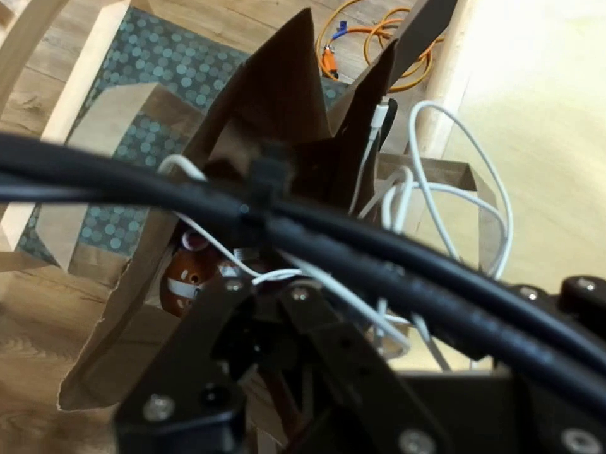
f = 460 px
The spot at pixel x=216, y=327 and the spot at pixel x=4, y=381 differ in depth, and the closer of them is the spot at pixel x=216, y=327.
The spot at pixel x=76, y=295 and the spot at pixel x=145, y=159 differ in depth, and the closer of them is the spot at pixel x=145, y=159.
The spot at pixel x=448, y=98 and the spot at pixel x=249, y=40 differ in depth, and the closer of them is the spot at pixel x=448, y=98.
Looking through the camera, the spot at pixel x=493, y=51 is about 39.4 cm away.
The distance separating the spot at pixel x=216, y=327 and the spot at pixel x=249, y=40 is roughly 117.6 cm.
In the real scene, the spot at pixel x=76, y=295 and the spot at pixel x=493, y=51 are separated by 104.7 cm, point to point.
